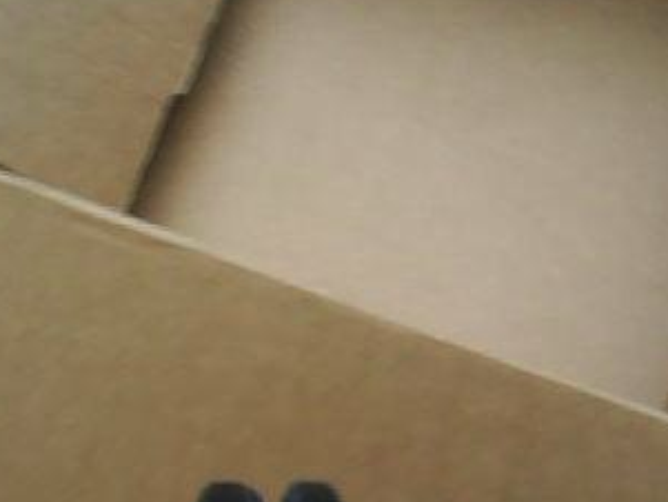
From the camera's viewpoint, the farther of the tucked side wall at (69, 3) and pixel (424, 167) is pixel (424, 167).
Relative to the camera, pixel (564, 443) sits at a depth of 10.1 inches.
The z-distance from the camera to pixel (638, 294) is 16.4 inches.
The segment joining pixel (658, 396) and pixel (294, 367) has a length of 7.4 inches.
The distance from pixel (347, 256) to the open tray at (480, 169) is 2.5 inches.
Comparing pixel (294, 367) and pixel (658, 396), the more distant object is pixel (658, 396).
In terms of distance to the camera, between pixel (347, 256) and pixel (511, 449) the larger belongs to pixel (347, 256).
